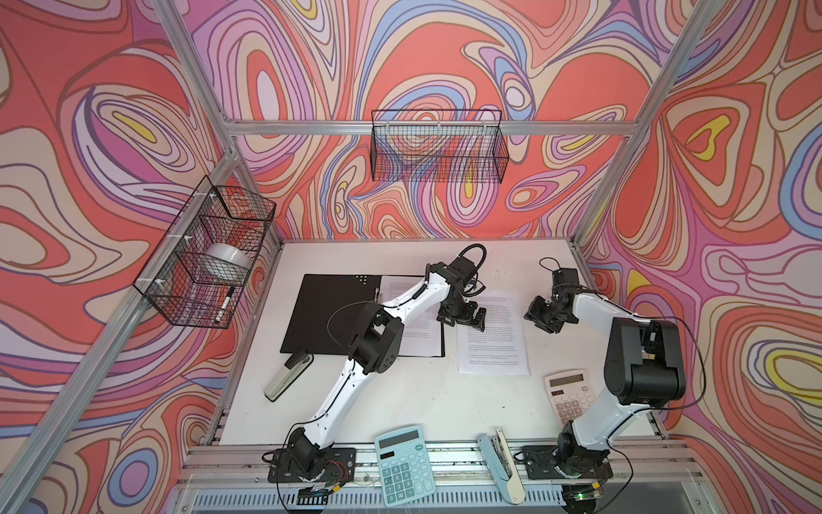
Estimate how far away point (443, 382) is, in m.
0.882
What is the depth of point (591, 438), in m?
0.617
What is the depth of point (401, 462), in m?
0.735
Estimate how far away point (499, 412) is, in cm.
82.8
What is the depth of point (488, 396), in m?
0.861
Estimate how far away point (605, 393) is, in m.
0.562
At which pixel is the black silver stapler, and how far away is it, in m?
(284, 380), 0.846 m
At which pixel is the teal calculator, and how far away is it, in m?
(404, 465), 0.729 m
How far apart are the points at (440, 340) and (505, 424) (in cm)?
28.0
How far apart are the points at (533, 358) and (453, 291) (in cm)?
36.9
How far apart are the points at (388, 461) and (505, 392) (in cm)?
35.1
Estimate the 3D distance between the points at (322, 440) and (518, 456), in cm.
46.6
